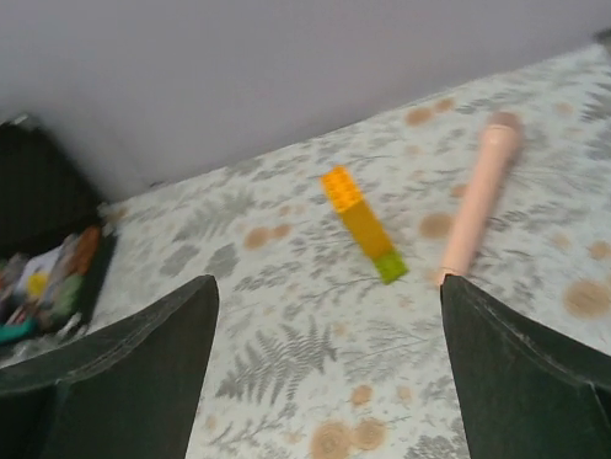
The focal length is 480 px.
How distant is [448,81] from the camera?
2.278ft

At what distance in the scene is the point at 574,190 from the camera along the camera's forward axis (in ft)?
1.64

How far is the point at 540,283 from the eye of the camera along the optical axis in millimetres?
461

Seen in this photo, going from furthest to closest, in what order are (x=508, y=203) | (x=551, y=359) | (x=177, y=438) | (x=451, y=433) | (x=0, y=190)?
(x=0, y=190) → (x=508, y=203) → (x=451, y=433) → (x=177, y=438) → (x=551, y=359)

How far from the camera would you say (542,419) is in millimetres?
76

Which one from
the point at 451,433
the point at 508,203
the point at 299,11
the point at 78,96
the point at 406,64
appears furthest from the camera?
the point at 78,96

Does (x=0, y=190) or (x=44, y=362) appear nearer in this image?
(x=44, y=362)

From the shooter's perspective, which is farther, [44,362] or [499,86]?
[499,86]

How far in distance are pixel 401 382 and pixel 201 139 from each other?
1.768 feet

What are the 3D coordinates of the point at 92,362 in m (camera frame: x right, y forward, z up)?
(-0.035, 0.081, -0.022)

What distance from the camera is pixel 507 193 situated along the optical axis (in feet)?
1.76

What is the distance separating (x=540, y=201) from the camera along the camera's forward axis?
1.680ft

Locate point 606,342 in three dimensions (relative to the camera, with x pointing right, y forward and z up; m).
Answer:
(0.262, 0.403, -0.098)

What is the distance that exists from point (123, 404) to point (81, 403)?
0.01 m

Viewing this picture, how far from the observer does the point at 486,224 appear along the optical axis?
1.734ft

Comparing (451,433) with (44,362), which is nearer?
(44,362)

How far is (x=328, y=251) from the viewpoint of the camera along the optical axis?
0.62 meters

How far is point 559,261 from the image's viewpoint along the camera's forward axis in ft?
1.52

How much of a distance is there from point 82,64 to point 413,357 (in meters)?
0.63

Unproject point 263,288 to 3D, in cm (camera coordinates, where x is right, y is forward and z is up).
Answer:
(-5.4, 63.6, -7.7)

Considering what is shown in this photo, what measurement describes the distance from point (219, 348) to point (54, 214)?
47.3 centimetres

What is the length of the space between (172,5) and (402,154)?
367 millimetres

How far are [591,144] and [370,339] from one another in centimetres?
32.9
